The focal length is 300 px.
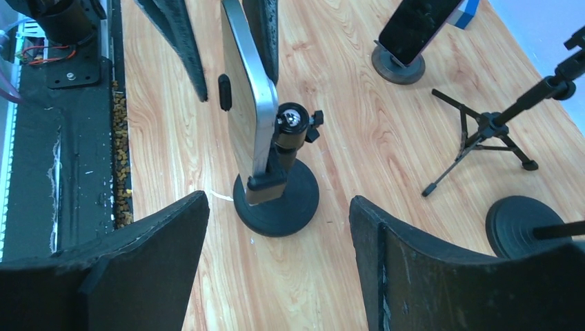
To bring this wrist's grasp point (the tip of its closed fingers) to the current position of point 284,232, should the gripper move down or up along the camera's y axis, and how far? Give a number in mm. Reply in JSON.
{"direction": "down", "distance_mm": 67}

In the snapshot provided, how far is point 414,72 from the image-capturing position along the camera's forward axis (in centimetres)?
49.3

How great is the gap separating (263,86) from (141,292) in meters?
0.08

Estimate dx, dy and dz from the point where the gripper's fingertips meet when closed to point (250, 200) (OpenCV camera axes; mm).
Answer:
(-20, 6, 46)

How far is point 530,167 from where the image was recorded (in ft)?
1.45

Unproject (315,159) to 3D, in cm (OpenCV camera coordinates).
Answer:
(3.7, -0.6, 42.3)

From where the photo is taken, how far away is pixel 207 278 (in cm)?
34.9

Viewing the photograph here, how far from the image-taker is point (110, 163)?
1.286 feet

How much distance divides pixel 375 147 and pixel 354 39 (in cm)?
21.4

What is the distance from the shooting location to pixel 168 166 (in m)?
0.40

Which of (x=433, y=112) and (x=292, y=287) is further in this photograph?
(x=433, y=112)

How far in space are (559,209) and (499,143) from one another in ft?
0.41

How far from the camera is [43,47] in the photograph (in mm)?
449

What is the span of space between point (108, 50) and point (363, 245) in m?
0.52

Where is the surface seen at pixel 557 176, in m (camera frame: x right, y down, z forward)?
(0.412, 0.020, 0.451)

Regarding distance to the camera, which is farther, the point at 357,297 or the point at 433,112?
the point at 433,112

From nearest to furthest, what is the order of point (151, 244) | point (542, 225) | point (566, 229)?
point (151, 244)
point (566, 229)
point (542, 225)

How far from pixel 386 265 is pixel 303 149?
34.0 cm

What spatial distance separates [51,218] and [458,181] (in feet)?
1.78

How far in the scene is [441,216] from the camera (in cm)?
40.7

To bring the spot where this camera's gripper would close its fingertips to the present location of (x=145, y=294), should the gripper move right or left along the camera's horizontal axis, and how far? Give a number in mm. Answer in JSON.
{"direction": "left", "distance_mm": 36}

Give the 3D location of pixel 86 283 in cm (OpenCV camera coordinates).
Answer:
(-4.2, 2.5, 6.1)

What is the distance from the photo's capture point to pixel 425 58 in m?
0.52

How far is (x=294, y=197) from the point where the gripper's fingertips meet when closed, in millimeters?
241

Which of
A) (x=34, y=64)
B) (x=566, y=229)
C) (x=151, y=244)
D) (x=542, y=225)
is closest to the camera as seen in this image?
(x=151, y=244)

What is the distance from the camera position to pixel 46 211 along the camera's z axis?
35.6cm

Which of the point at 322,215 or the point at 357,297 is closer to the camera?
the point at 357,297
